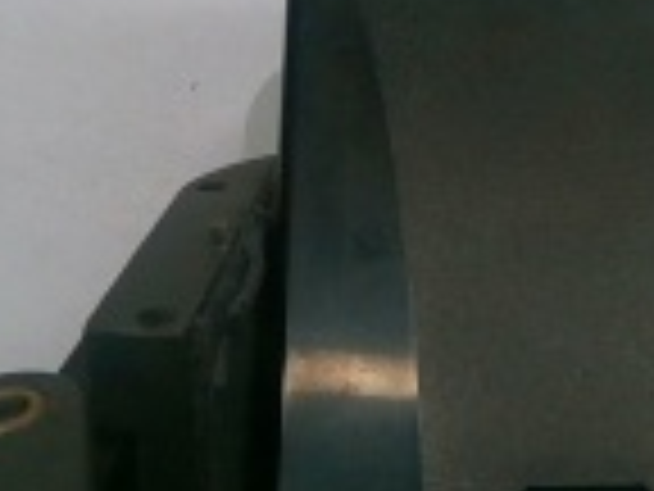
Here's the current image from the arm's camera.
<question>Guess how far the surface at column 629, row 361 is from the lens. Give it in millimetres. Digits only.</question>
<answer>73</answer>
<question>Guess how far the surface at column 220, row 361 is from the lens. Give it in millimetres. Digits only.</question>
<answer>72</answer>
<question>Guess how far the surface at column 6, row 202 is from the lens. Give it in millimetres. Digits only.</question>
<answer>167</answer>
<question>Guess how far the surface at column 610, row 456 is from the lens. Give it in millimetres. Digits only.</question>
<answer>69</answer>
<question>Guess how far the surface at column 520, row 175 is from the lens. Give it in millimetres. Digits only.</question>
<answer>81</answer>
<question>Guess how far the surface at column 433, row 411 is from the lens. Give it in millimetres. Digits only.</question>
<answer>72</answer>
